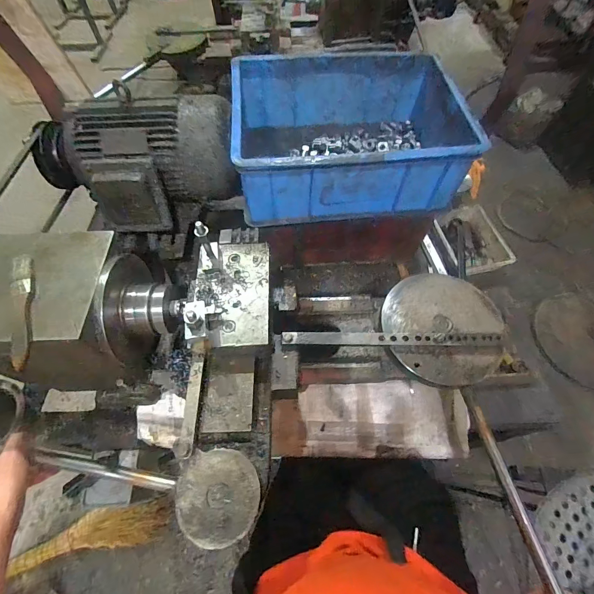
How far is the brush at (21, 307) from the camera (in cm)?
38.8
